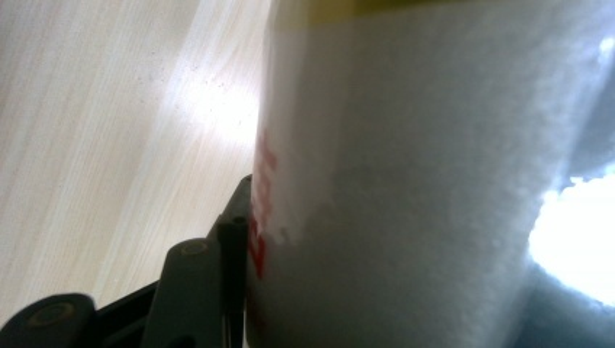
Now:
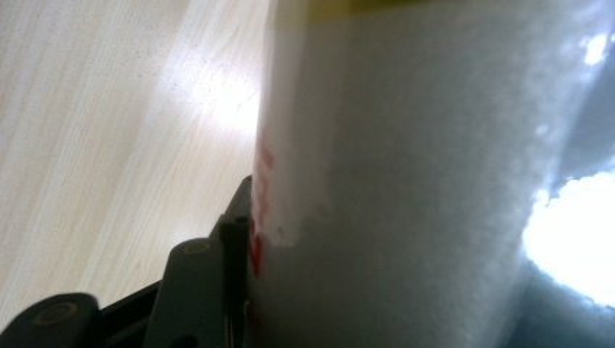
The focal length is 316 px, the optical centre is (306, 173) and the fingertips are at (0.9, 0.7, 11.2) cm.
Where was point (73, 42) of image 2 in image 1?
[76, 74]
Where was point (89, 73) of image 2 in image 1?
[92, 102]
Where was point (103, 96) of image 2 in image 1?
[106, 124]
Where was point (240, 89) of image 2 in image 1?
[240, 106]
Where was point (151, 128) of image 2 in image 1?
[154, 151]
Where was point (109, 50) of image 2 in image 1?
[112, 78]
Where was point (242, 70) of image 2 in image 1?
[242, 88]
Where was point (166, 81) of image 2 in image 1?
[167, 105]
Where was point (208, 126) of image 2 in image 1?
[209, 146]
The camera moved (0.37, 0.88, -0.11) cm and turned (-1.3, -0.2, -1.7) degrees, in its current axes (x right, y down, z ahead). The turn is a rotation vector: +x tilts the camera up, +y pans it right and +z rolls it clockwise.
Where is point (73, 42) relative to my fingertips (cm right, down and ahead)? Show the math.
In image 1: (76, 74)
Lens distortion: small
With the camera's turn undone = (76, 74) rotated by (1.3, 0.2, 1.7) degrees = (79, 60)
Disparity in y = 60 - 42 = 18 px
Pixels from centre = 60 - 173 = -113 px
Depth = (focal length * move down - pixels from centre * move ahead) / disparity = (316 * 0.88 - (-113) * (-0.11)) / 18 = (278.08 - 12.43) / 18 = 265.65 / 18 = 14.8 cm
Right of the camera ~ -11.1 cm
Down from the camera ~ -6.2 cm
From the fingertips = (right, down, depth) - fingertips = (-11.1, -6.2, 14.8) - (0.9, 0.7, 11.2) = (-12.0, -6.9, 3.6) cm
Between the fingers? no
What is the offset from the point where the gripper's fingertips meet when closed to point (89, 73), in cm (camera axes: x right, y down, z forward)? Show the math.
In image 1: (92, 102)
Lens distortion: small
With the camera's turn undone = (92, 102) rotated by (1.3, 0.2, 1.7) degrees = (95, 88)
Disparity in y = 88 - 73 = 15 px
Pixels from centre = 88 - 173 = -85 px
Depth = (focal length * move down - pixels from centre * move ahead) / disparity = (316 * 0.88 - (-85) * (-0.11)) / 15 = (278.08 - 9.35) / 15 = 268.73 / 15 = 17.9 cm
Right of the camera ~ -12.5 cm
Down from the camera ~ -5.8 cm
From the fingertips = (right, down, depth) - fingertips = (-12.5, -5.8, 17.9) - (0.9, 0.7, 11.2) = (-13.4, -6.5, 6.7) cm
Between the fingers? no
